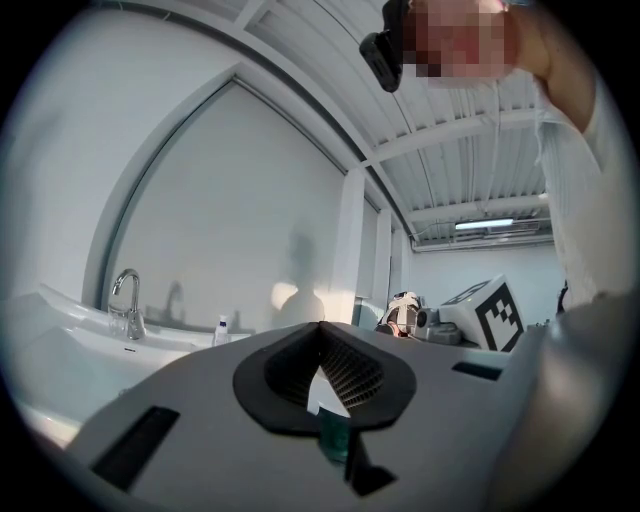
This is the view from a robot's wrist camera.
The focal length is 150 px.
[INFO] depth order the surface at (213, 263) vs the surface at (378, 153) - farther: The surface at (378, 153).
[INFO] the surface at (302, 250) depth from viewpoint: 1.16 m.
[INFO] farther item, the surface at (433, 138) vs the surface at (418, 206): The surface at (418, 206).
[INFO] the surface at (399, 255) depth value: 2.74 m.
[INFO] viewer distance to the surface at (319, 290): 1.27 m.
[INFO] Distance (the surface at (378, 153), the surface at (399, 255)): 1.92 m.
